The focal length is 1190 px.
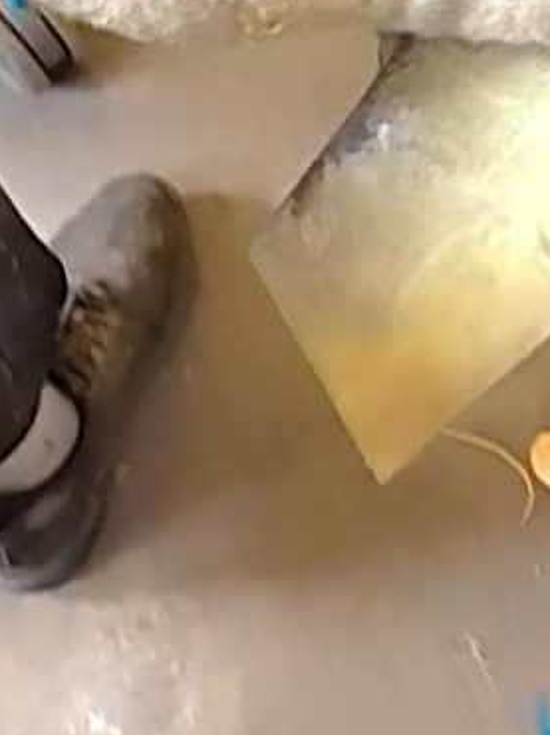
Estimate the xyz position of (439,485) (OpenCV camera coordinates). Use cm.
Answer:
(10.5, 7.5, 75.8)

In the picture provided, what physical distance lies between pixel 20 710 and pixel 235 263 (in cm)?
32.0

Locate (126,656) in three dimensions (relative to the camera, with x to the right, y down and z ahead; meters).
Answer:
(-0.094, 0.183, 0.763)

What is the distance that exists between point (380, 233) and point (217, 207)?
0.54 metres

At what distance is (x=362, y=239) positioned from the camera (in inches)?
12.08

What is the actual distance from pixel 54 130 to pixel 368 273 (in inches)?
24.04

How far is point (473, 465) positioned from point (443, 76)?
50.0 centimetres

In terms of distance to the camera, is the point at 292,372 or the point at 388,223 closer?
the point at 388,223

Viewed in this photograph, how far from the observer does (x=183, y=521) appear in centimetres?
78.8

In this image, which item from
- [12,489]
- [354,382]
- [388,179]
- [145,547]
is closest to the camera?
[388,179]

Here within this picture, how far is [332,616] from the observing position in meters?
0.76

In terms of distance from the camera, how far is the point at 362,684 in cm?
74.6

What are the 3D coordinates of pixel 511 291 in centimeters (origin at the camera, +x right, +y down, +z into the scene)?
(5.7, -1.9, 28.7)

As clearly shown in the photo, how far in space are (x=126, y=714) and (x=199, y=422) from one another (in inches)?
7.49

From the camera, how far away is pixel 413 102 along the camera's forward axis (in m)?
0.28

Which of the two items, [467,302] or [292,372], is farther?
[292,372]

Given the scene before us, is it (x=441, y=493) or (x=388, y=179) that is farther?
(x=441, y=493)

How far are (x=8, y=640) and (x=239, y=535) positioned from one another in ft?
0.52

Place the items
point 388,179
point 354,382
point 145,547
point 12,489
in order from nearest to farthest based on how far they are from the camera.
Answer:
point 388,179, point 354,382, point 12,489, point 145,547

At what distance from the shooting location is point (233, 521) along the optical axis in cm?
78.3

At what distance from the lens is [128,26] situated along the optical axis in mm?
263

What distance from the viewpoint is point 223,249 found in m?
0.82

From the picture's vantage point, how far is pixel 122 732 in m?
0.75
